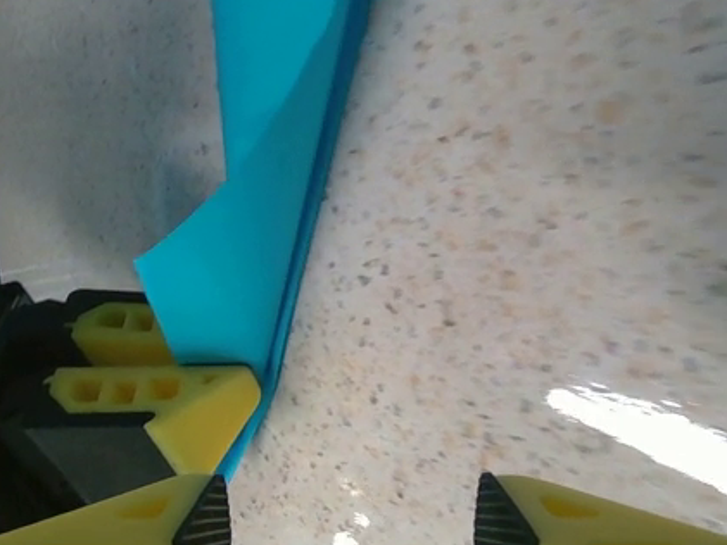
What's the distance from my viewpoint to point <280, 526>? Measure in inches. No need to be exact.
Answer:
About 10 in.
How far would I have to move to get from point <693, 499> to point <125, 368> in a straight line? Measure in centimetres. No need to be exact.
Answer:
About 16 cm.
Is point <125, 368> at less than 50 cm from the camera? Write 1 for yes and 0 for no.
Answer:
1
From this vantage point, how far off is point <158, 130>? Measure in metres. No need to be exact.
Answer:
About 0.28 m.
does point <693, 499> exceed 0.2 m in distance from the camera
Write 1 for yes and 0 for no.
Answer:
0
